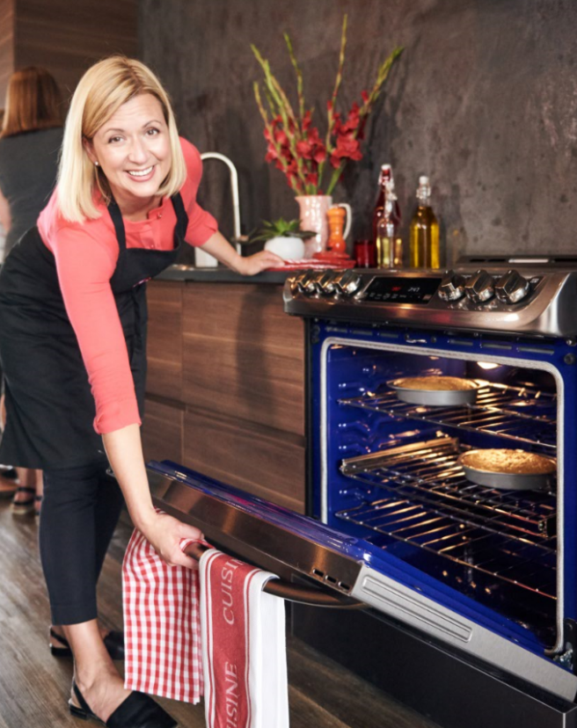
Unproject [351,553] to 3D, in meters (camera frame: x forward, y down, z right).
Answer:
(1.20, 0.28, 0.09)

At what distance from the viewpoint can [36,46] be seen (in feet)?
12.7

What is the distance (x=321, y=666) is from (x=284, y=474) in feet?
1.74

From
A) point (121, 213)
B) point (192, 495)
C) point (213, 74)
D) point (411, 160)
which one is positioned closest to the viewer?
point (192, 495)

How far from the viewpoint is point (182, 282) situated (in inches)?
111

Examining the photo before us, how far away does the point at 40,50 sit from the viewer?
3.89 meters

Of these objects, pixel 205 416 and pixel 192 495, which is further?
pixel 205 416

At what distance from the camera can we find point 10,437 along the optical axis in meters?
1.94

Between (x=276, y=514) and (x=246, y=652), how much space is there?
216 mm

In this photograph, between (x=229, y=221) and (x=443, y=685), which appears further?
(x=229, y=221)

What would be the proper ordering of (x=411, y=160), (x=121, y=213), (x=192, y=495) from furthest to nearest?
1. (x=411, y=160)
2. (x=121, y=213)
3. (x=192, y=495)

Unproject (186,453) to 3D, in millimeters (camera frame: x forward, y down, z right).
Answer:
(2895, 312, -358)

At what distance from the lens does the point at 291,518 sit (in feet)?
4.36

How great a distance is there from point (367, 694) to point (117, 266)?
1.14m

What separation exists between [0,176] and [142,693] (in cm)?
205

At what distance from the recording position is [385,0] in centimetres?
266

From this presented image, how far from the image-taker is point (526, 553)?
2.01 meters

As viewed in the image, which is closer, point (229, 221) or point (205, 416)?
point (205, 416)

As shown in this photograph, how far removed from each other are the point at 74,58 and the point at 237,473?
7.98 feet

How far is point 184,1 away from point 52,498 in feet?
8.77

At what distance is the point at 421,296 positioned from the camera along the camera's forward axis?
1763mm

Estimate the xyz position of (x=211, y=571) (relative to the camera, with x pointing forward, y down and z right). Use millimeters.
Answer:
(1309, 328, -122)

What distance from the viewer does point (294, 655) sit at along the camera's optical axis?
2146mm
